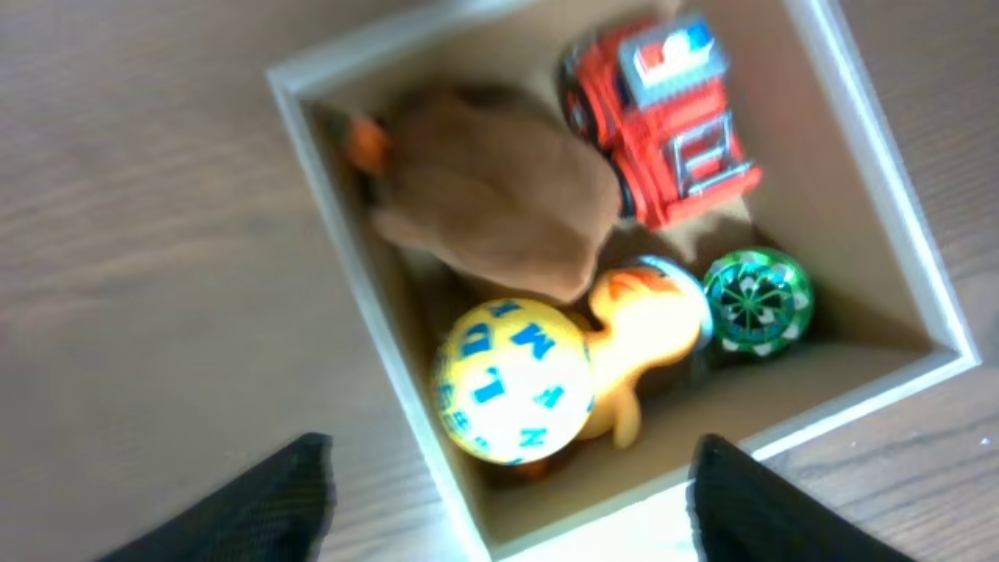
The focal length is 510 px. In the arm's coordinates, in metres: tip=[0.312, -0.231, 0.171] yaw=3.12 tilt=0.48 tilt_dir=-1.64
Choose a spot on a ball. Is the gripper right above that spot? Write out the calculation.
Ball: at (511, 369)
Where the gripper would land: (493, 381)
Gap right in the image ≈ 0.007 m
Gap up in the image ≈ 0.004 m
Image right, in the arm's axes = (cos(yaw), sin(yaw)) = (cos(3.12), sin(3.12)) = (-1.000, 0.022)
Image up, in the arm's axes = (-sin(yaw), cos(yaw)) = (-0.022, -1.000)
Move = gap right * image right + gap up * image up = 0.007 * (-1.000, 0.022) + 0.004 * (-0.022, -1.000) = (-0.007, -0.004) m
New position = tip + move = (0.312, -0.231) + (-0.007, -0.004) = (0.305, -0.235) m
Distance to move = sqrt((-0.007)^2 + (-0.004)^2) = 0.008 m
Lined up (within 0.02 m)? 0.008 < 0.02, so yes
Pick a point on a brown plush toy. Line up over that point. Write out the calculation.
Brown plush toy: at (497, 194)
Where the gripper would land: (493, 381)
Gap right in the image ≈ 0.001 m
Gap up in the image ≈ 0.069 m
Image right, in the arm's axes = (cos(yaw), sin(yaw)) = (cos(3.12), sin(3.12)) = (-1.000, 0.022)
Image up, in the arm's axes = (-sin(yaw), cos(yaw)) = (-0.022, -1.000)
Move = gap right * image right + gap up * image up = 0.001 * (-1.000, 0.022) + 0.069 * (-0.022, -1.000) = (-0.003, -0.069) m
New position = tip + move = (0.312, -0.231) + (-0.003, -0.069) = (0.309, -0.300) m
Distance to move = sqrt((-0.003)^2 + (-0.069)^2) = 0.069 m
Already lined up (within 0.02 m)? 0.069 >= 0.02, so no
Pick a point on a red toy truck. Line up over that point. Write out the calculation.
Red toy truck: at (643, 100)
Where the gripper would land: (493, 381)
Gap right in the image ≈ 0.061 m
Gap up in the image ≈ 0.111 m
Image right, in the arm's axes = (cos(yaw), sin(yaw)) = (cos(3.12), sin(3.12)) = (-1.000, 0.022)
Image up, in the arm's axes = (-sin(yaw), cos(yaw)) = (-0.022, -1.000)
Move = gap right * image right + gap up * image up = 0.061 * (-1.000, 0.022) + 0.111 * (-0.022, -1.000) = (-0.063, -0.110) m
New position = tip + move = (0.312, -0.231) + (-0.063, -0.110) = (0.249, -0.341) m
Distance to move = sqrt((-0.063)^2 + (-0.110)^2) = 0.127 m
Already lined up (within 0.02 m)? 0.127 >= 0.02, so no
